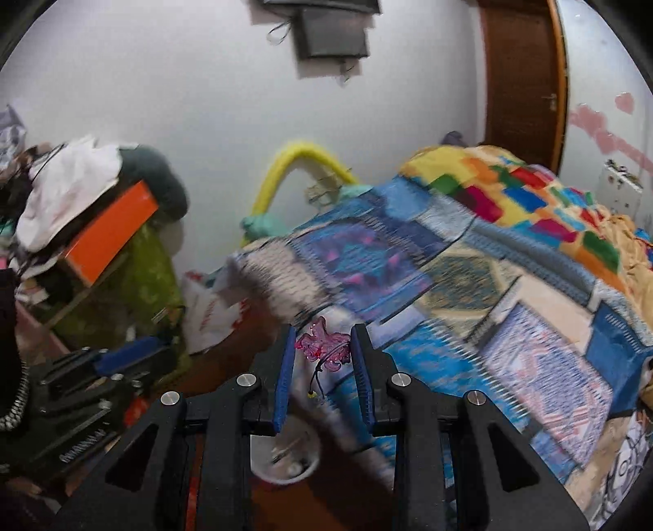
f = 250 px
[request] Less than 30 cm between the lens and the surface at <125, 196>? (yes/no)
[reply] No
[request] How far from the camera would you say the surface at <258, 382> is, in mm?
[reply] About 75 mm
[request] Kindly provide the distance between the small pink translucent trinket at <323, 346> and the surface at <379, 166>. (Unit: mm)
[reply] About 1619 mm
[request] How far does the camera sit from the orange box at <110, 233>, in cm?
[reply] About 40.8 cm
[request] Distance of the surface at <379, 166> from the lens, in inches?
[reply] About 59.9 in
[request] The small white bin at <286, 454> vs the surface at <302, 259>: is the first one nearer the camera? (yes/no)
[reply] No
